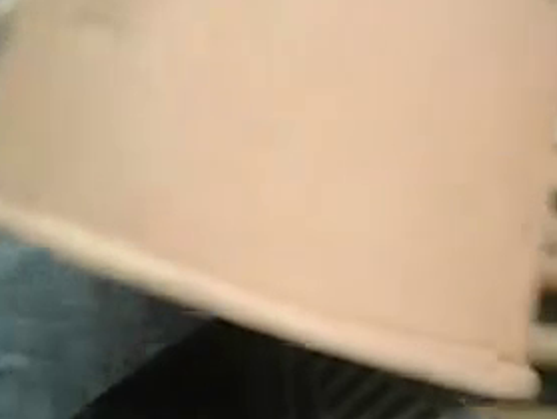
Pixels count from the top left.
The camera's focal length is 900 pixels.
Input: Please report the distance between the lens and pixel <138, 394>. Answer in centimetres. Return JSON.
Output: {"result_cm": 11.0}
Input: Which is nearer to the camera, would you say: pixel <84, 374> or the paper cup seen at <306, 26>? Return JSON.
Output: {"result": "paper cup seen at <306, 26>"}
Input: Roughly how far is pixel <416, 342> from the paper cup seen at <306, 26> in the actual scene in centimetres? Return JSON.
Output: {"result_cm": 2.9}
Input: Distance of pixel <154, 276> from the lens in centimetres? Return JSON.
Output: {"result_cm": 7.5}
Input: Depth to pixel <416, 342>, please. Answer in centimetres. Return JSON.
Output: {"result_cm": 8.0}
